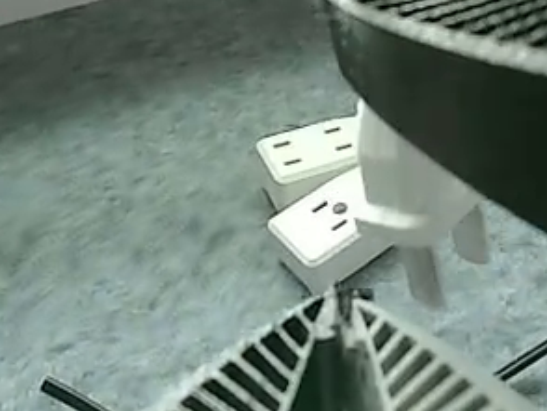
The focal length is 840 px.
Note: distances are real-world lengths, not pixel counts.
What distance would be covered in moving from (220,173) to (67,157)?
7.5cm

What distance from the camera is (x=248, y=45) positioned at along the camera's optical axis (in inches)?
16.80

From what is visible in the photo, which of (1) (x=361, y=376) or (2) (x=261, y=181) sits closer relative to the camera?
(1) (x=361, y=376)

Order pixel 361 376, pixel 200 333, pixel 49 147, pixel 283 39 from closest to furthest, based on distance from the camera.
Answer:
pixel 361 376
pixel 200 333
pixel 49 147
pixel 283 39

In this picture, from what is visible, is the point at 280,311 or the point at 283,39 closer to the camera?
the point at 280,311

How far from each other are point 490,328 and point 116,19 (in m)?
0.284

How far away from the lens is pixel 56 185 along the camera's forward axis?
376 mm

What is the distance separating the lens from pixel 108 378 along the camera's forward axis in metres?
0.297

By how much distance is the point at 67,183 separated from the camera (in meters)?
0.376

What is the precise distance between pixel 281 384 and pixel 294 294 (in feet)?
0.637

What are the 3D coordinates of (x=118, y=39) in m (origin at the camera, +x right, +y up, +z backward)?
(-0.081, 0.087, -0.451)

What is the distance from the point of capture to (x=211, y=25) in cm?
44.6

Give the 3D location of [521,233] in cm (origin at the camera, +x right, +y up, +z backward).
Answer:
(9.2, -1.1, -30.5)

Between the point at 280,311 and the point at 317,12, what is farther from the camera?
the point at 317,12

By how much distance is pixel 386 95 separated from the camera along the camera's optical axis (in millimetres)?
96

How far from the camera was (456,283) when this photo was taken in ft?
0.967

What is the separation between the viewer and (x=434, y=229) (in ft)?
0.376

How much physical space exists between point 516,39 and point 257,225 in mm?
259

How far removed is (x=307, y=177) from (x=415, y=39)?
0.235m

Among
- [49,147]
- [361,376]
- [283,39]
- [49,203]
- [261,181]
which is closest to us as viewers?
[361,376]

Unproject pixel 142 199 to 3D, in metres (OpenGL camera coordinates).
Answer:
(-0.054, 0.002, -0.359)

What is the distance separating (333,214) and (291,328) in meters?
0.180

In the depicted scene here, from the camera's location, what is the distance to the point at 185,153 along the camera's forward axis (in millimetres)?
376
